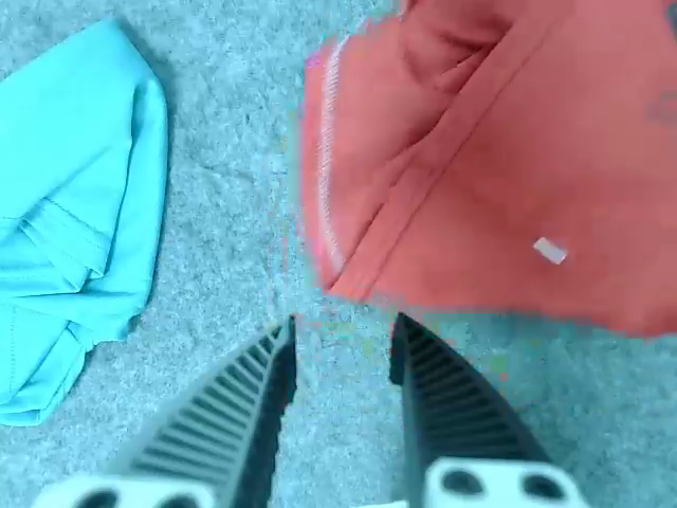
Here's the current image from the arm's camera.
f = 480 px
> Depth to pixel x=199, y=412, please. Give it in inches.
~3.7 inches.
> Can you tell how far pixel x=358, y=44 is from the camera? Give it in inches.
~9.1 inches.
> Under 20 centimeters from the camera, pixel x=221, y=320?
No.
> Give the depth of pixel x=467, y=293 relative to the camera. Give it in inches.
~9.2 inches.
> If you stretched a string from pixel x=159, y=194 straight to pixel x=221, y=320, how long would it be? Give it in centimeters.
~7.2 centimeters.
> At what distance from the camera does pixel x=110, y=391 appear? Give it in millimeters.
~259 millimeters.
